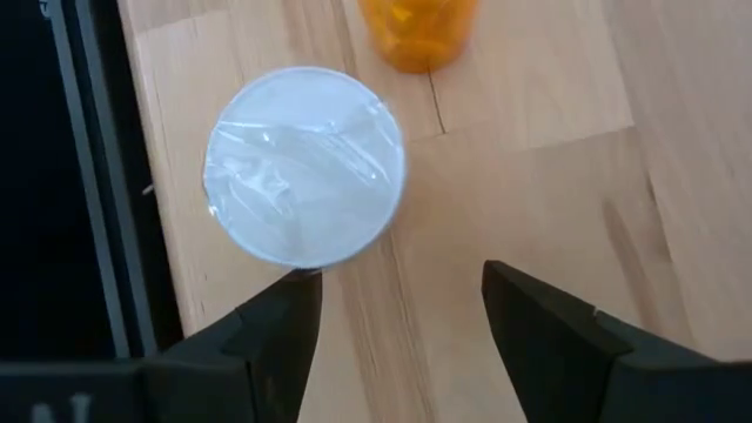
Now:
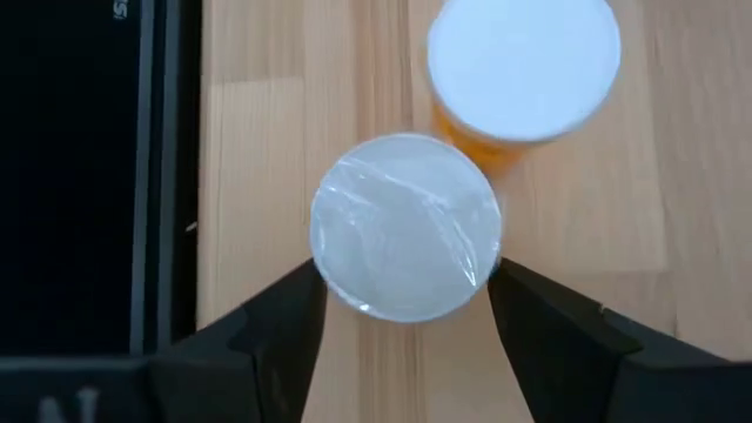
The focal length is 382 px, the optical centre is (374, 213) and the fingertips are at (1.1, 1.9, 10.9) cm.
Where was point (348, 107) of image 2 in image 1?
[278, 26]
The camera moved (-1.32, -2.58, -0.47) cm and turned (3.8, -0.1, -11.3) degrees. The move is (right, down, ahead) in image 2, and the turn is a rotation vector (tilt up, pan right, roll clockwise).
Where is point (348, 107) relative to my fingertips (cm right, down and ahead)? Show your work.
In image 1: (278, 26)
Lens distortion: small
Corrected for the turn = (278, 26) rotated by (-3.8, 0.1, 11.3) degrees = (317, 42)
Parallax in y = 42 − 107 = -65 px
Pixels from centre = 42 − 213 = -171 px
Depth = (focal length × move down − pixels from centre × move ahead) / parallax = (382 × (-2.58) − (-171) × (-0.47)) / (-65) = (-985.56 − 80.37) / (-65) = -1065.93 / (-65) = 16.4 cm
Right of the camera = (x − centre x) × depth / focal length = (348 − 374) × 16.4 / 382 = -1.1 cm
Down from the camera = (y − centre y) × depth / focal length = (107 − 213) × 16.4 / 382 = -4.6 cm
From the fingertips = (right, down, depth) − fingertips = (-1.1, -4.6, 16.4) − (1.1, 1.9, 10.9) = (-2.2, -6.5, 5.5) cm
Between the fingers? no
